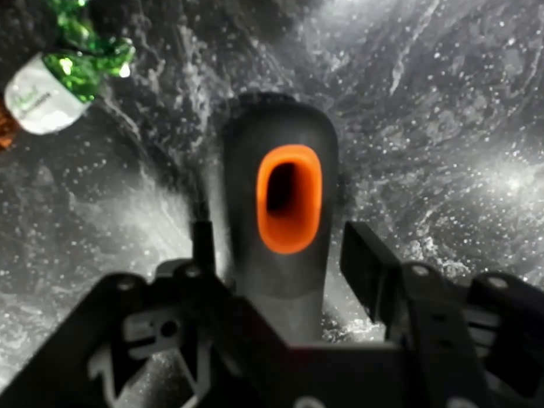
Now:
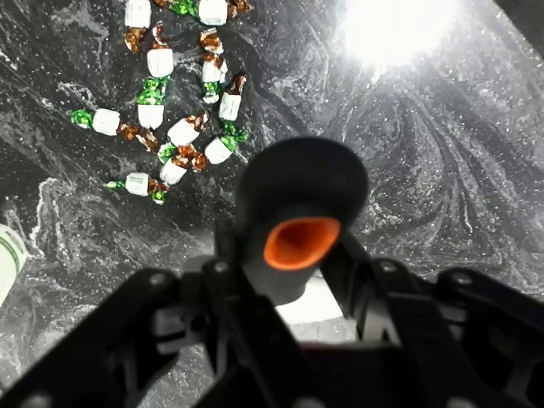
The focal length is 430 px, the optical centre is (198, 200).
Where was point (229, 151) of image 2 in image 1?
[79, 101]
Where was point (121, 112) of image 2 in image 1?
out of view
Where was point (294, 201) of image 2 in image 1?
moved
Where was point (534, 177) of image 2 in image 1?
out of view
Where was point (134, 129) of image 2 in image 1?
out of view
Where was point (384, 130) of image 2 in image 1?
[494, 71]
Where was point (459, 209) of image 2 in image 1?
out of view
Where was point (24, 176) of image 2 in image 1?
out of view
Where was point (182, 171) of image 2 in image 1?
out of view
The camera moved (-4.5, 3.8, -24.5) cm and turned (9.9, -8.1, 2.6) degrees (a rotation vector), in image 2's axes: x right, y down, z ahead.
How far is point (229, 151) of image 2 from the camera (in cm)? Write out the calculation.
Same point in image 1: (79, 101)
Lens distortion: small
With the camera's turn undone = (79, 101) rotated by (-9.9, 8.1, -2.6) degrees = (142, 183)
Shift in x = 142 - 229 = -87 px
Pixels from centre = 142 - 198 = -56 px
Depth = (focal length * move right - pixels from centre * move ahead) / shift = (430 * (-4.5) - (-56) * (-24.5)) / (-87) = (-1935 - 1372) / (-87) = -3307 / (-87) = 38.0 cm
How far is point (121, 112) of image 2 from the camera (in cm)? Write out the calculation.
Same point in image 1: out of view, so can't triangulate
Estimated depth ≈ 37.9 cm
